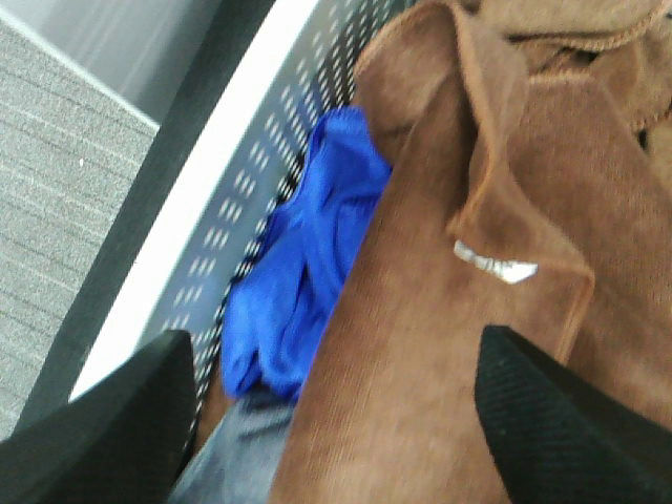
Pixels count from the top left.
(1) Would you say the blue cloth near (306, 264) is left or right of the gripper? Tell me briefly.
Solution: The blue cloth near (306, 264) lies to the gripper's left.
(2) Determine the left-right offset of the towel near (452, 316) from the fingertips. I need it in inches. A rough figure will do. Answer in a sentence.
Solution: The arm's lateral step to align the jaws with the towel near (452, 316) is 2in to the right.
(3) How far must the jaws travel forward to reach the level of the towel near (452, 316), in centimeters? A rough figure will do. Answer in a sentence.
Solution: The approach depth from the fingertips to the towel near (452, 316) is about 8cm.
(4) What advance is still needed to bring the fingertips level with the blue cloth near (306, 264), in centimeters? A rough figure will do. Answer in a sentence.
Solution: The forward offset of the blue cloth near (306, 264) from the gripper's fingertips along the gripper's axis is 11cm.
